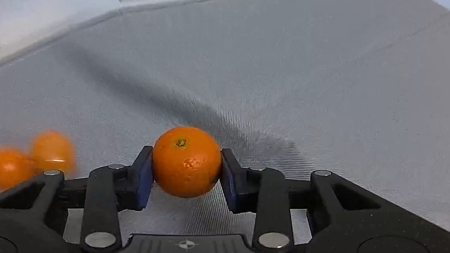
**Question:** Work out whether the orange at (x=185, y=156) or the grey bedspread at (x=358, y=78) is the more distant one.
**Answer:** The grey bedspread is the farther one.

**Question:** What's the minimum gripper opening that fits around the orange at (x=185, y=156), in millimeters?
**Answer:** That'd be about 30 millimeters.

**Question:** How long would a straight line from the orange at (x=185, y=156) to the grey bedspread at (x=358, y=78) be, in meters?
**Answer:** Roughly 0.23 meters in a straight line.

